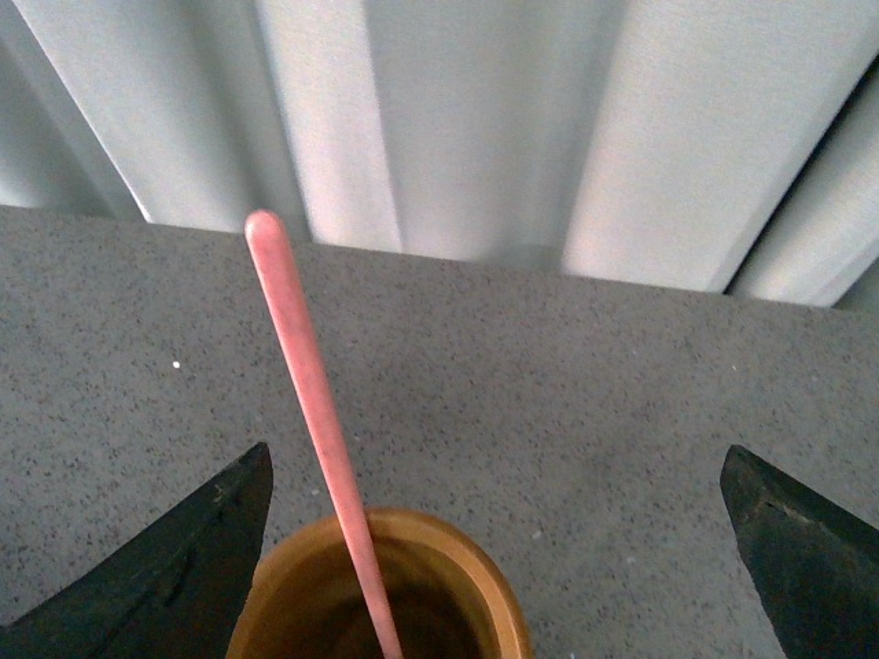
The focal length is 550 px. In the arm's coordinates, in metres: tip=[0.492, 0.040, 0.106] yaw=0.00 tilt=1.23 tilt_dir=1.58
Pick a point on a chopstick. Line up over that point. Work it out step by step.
Chopstick: at (313, 398)
Where the gripper would land: (471, 569)
Error right in the image ≈ -0.038 m
Error up in the image ≈ 0.023 m
Image right, in the arm's axes = (cos(yaw), sin(yaw)) = (cos(0.00), sin(0.00)) = (1.000, 0.000)
Image up, in the arm's axes = (-sin(yaw), cos(yaw)) = (0.000, 1.000)
Move = error right · image right + error up · image up = -0.038 · (1.000, 0.000) + 0.023 · (0.000, 1.000) = (-0.038, 0.023) m
Goal = tip + move = (0.492, 0.040) + (-0.038, 0.023) = (0.454, 0.063) m
Distance to move = √((-0.038)² + 0.023²) = 0.044 m
Lined up before the move (within 0.02 m)? 0.044 ≥ 0.02, so no
